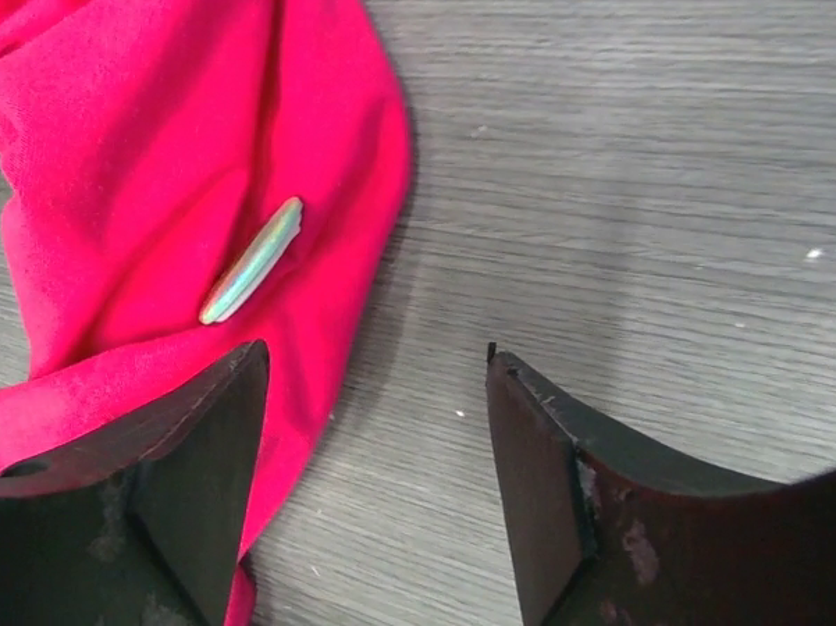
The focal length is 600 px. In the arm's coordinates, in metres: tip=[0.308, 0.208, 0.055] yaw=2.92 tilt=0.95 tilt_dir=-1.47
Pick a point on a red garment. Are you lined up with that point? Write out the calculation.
Red garment: at (188, 98)
Going straight down, the gripper lands at: (431, 347)
Gap right in the picture ≈ -0.063 m
Gap up in the picture ≈ 0.075 m
Picture right, in the arm's axes = (cos(yaw), sin(yaw)) = (cos(2.92), sin(2.92)) = (-0.976, 0.220)
Picture up, in the arm's axes = (-sin(yaw), cos(yaw)) = (-0.220, -0.976)
Move = gap right × picture right + gap up × picture up = -0.063 × (-0.976, 0.220) + 0.075 × (-0.220, -0.976) = (0.045, -0.087) m
New position = tip + move = (0.308, 0.208) + (0.045, -0.087) = (0.353, 0.121) m
Distance to move = √(0.045² + (-0.087)²) = 0.098 m
Lined up (within 0.02 m)? 0.098 ≥ 0.02, so no
